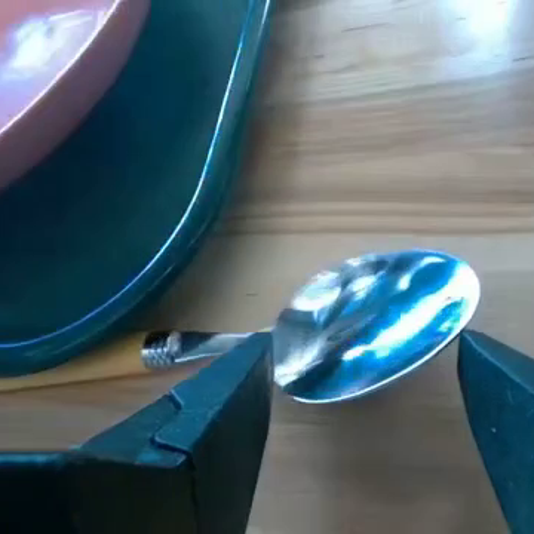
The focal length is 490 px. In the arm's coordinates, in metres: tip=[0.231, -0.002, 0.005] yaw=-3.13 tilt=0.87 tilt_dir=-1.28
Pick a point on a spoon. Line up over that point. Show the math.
Spoon: at (381, 310)
Where the gripper would land: (375, 353)
Gap right in the picture ≈ 0.002 m
Gap up in the picture ≈ 0.011 m
Picture right, in the arm's axes = (cos(yaw), sin(yaw)) = (cos(-3.13), sin(-3.13)) = (-1.000, -0.012)
Picture up, in the arm's axes = (-sin(yaw), cos(yaw)) = (0.012, -1.000)
Move = gap right · picture right + gap up · picture up = 0.002 · (-1.000, -0.012) + 0.011 · (0.012, -1.000) = (-0.002, -0.011) m
Target = tip + move = (0.231, -0.002) + (-0.002, -0.011) = (0.229, -0.013) m
Length of the move = √((-0.002)² + (-0.011)²) = 0.011 m
Lined up to begin with (within 0.02 m)? 0.011 < 0.02, so yes
